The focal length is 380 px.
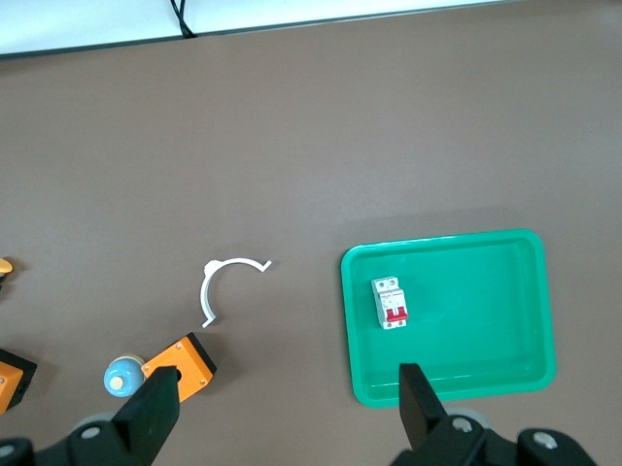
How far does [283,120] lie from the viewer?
63.1 centimetres

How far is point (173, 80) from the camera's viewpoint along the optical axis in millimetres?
629

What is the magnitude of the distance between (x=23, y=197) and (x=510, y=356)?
2.824ft

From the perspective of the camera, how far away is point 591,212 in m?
0.637

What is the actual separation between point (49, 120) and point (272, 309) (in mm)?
491

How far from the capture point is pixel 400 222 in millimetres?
632

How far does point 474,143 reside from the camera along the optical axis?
63.5cm

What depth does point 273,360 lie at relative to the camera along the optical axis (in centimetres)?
62.6

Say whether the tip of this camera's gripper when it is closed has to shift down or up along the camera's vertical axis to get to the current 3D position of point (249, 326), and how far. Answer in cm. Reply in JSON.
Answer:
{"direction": "down", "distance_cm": 9.4}

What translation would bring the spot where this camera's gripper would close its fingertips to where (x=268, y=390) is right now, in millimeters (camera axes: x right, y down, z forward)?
(-63, 201, 461)

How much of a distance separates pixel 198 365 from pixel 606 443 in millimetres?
690

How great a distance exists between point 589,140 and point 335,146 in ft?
1.430

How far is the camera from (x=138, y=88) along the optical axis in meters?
0.628

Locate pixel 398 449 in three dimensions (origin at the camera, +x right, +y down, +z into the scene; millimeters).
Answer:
(144, 363, 627)

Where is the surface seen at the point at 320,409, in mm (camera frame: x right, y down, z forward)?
(12, 292, 626)

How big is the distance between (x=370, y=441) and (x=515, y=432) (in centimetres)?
24.6

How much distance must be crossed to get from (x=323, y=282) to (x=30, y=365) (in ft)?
1.641

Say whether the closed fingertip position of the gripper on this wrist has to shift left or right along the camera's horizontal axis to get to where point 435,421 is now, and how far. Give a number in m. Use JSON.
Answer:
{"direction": "right", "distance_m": 0.047}

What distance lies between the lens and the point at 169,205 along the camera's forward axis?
0.626 m

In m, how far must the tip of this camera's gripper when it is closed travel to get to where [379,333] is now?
0.490

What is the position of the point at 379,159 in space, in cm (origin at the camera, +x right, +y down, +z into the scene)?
(11.1, -12.6, 63.3)

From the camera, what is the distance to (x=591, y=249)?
0.636 m
